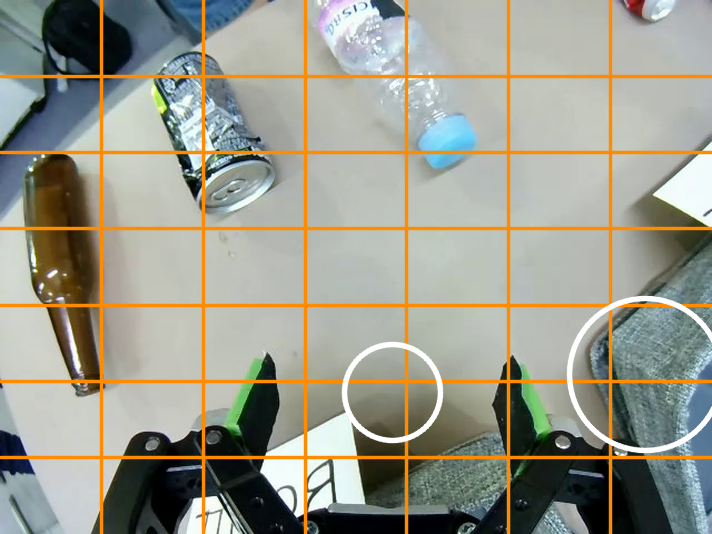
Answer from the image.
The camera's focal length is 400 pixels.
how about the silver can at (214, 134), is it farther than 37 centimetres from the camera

nope

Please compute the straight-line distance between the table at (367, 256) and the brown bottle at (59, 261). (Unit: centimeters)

about 23.2 centimetres

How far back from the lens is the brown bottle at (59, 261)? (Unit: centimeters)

about 24.3 centimetres

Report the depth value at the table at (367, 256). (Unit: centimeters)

about 24.5 centimetres

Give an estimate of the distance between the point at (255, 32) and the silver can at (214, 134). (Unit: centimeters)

about 12.8 centimetres

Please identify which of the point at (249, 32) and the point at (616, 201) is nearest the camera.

the point at (616, 201)

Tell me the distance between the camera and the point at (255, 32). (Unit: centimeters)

about 27.4 centimetres

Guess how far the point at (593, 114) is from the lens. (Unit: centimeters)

about 23.5 centimetres

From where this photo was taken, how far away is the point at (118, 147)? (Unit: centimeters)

about 28.1 centimetres

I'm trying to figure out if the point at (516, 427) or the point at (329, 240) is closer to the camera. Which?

the point at (516, 427)

